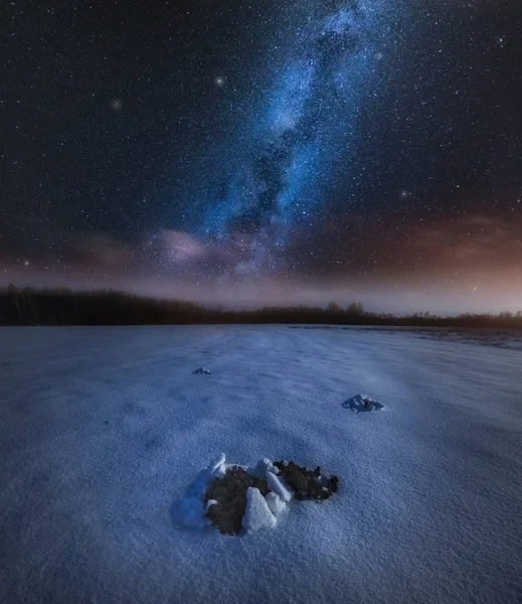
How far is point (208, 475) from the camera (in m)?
1.694
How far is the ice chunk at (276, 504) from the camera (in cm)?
153.8
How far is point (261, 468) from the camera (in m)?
1.736
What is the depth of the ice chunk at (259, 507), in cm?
144.9
